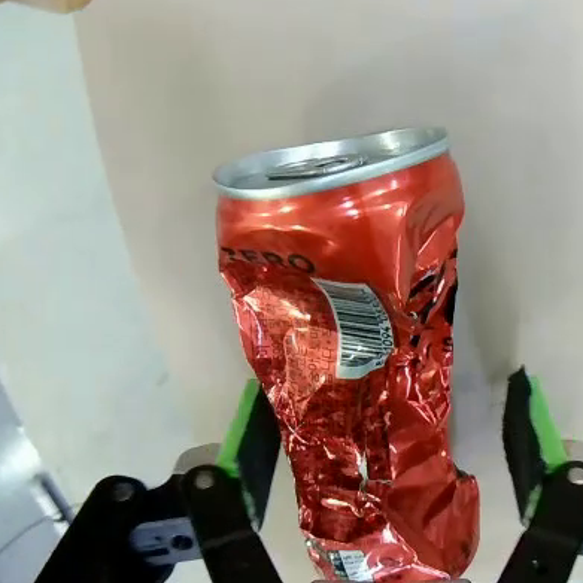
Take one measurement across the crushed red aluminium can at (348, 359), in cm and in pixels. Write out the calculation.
Physical span ~ 4.7 cm
Edges: (251, 364), (452, 354)
Span in the image = sqrt((452 - 251)**2 + (364 - 354)**2) = 201 px
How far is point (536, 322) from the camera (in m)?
0.152
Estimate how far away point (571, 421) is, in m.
0.164
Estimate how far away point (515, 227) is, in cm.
14.2
